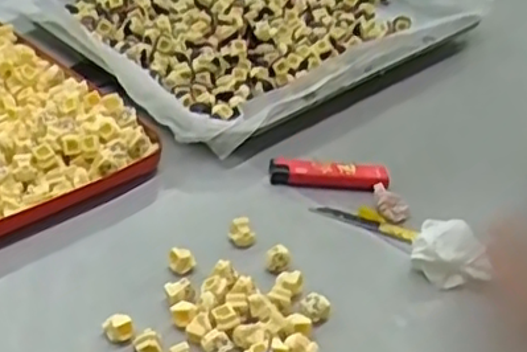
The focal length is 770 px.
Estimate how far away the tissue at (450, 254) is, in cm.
46.1
